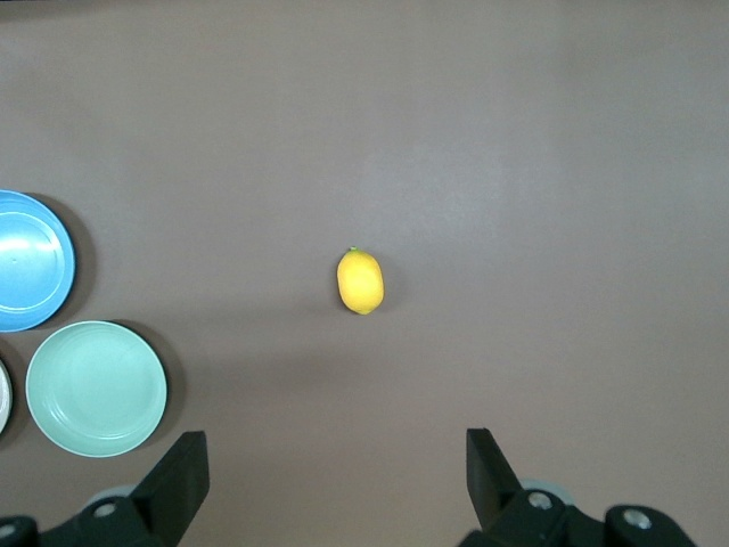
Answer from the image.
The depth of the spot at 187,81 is 61.4 cm.
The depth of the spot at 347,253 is 60.6 cm.
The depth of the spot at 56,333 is 62.2 cm.
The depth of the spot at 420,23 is 60.5 cm.
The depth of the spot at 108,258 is 63.4 cm.
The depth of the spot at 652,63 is 60.6 cm.
